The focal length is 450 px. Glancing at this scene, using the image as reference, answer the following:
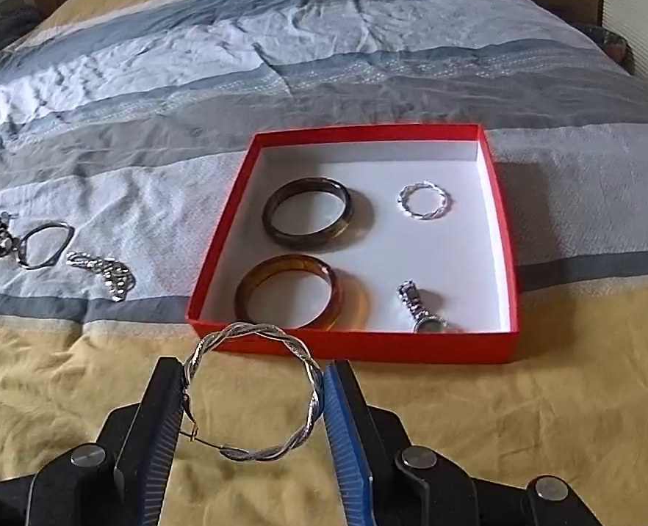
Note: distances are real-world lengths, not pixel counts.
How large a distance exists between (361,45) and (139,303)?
523 millimetres

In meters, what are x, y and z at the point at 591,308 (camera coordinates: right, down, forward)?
(0.184, 0.031, 0.270)

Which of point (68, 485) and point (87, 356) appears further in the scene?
point (87, 356)

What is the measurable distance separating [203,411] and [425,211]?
0.742 ft

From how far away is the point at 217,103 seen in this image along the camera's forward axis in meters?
0.55

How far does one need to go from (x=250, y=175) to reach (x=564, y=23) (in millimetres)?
680

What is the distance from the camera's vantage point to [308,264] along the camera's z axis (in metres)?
0.33

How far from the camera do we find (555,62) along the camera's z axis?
21.03 inches

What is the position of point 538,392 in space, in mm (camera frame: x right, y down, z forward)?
(129, 75, 239)

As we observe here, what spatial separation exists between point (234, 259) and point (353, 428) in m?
0.26

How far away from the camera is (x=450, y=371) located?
26.3cm

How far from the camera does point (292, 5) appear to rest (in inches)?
34.20

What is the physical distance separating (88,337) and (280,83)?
0.40 meters

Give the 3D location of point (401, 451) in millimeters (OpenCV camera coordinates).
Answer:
(16, 35, 80)

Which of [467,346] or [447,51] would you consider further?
[447,51]

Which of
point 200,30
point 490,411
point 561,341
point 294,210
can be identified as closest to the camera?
point 490,411

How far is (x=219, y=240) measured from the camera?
1.065 ft

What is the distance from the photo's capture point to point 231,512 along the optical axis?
21.9cm

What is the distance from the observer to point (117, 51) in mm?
858

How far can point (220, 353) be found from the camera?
29.0 centimetres

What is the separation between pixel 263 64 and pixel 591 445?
0.62 metres

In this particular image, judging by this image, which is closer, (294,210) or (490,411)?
(490,411)

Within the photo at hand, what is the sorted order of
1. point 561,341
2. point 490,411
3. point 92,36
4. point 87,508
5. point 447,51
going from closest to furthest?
point 87,508 < point 490,411 < point 561,341 < point 447,51 < point 92,36
